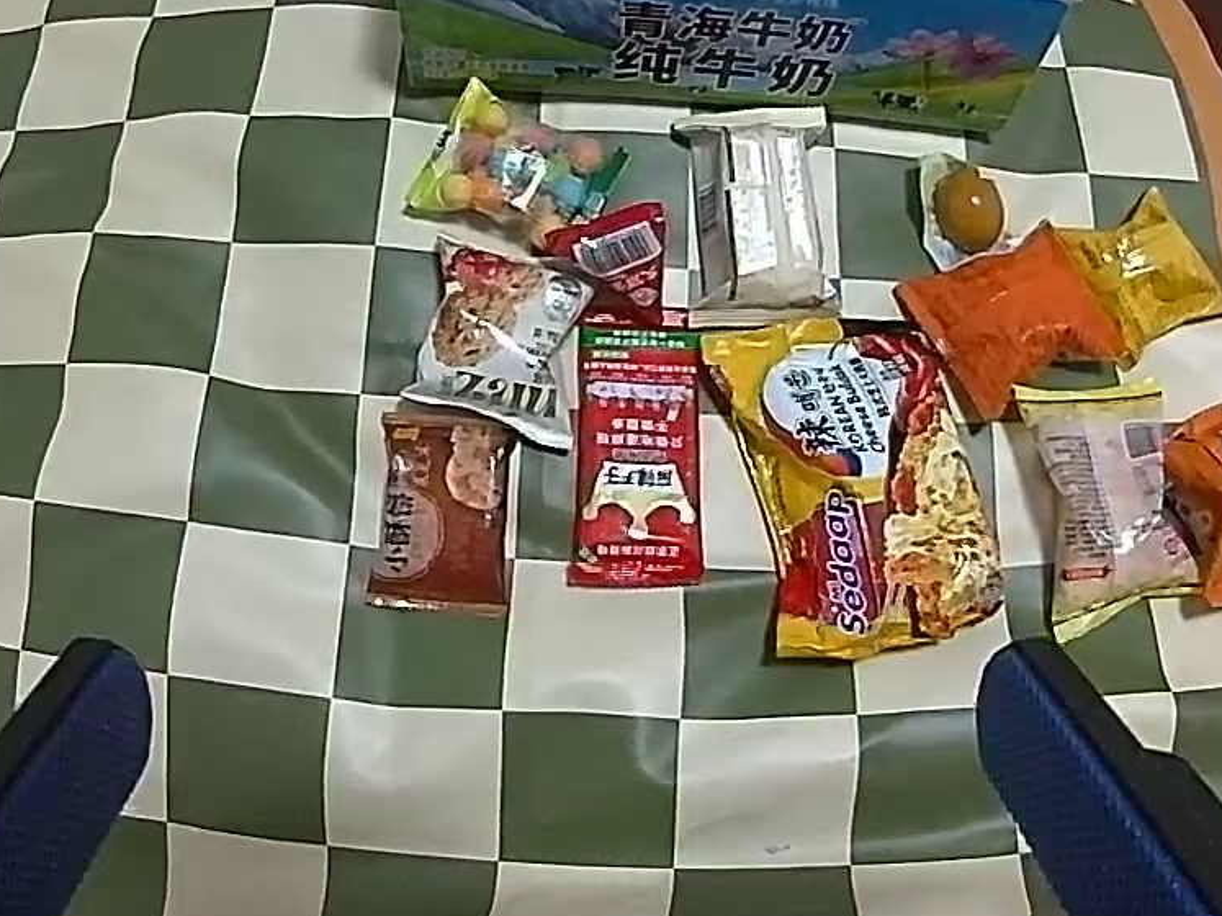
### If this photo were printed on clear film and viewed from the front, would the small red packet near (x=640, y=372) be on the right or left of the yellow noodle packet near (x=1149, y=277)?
left

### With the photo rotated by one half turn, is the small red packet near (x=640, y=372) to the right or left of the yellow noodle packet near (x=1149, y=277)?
right

